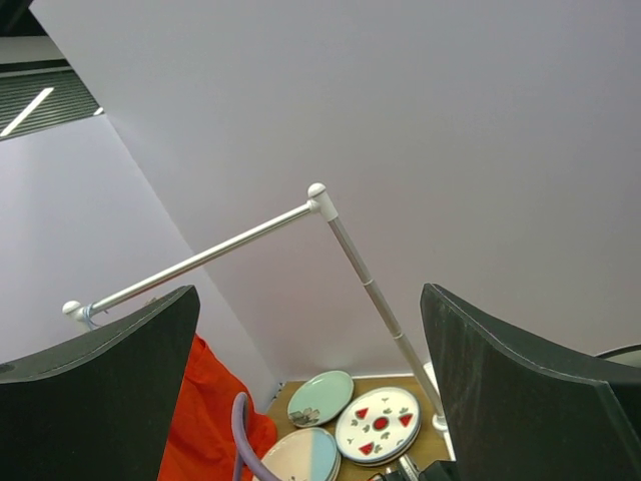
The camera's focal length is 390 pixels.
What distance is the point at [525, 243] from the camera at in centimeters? 73.7 centimeters.
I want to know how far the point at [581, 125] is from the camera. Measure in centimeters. 61.4 centimeters.
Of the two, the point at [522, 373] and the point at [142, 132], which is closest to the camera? The point at [522, 373].
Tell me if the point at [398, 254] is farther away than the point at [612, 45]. Yes.
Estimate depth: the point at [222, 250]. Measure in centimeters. 68.0 centimeters.
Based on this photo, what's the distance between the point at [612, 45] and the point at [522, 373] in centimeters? 68.3 centimeters.
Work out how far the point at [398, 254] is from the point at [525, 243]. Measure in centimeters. 25.3 centimeters.
